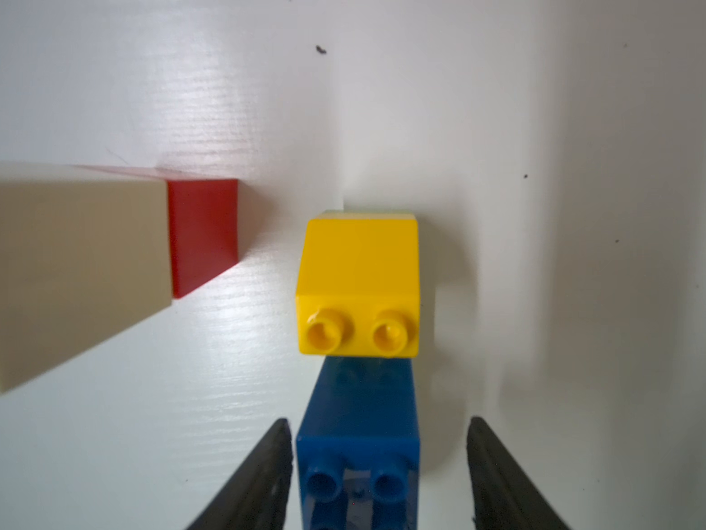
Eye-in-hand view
> left or right: which way does the red square plastic brick at (202, 202) go to reach the yellow brick at (359, 285)?
(A) right (B) left
A
> Toward which side of the frame must the red square plastic brick at (202, 202) be moved to get to the blue brick at (359, 443)? Choose left or right.
(A) right (B) left
A
> is the red square plastic brick at (202, 202) down or up from the blue brick at (359, 443) in the frame
(A) down (B) up
B
